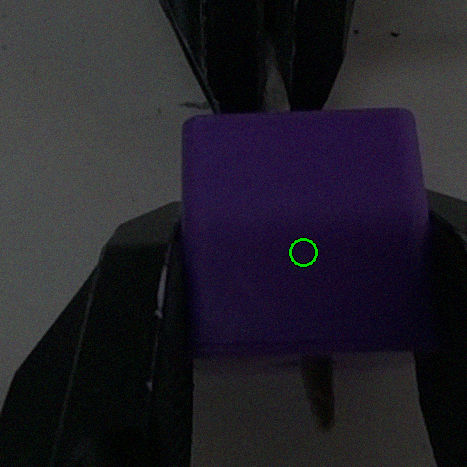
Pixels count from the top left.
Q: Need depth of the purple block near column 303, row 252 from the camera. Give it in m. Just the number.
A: 0.078
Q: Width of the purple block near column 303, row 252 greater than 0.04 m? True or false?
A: False
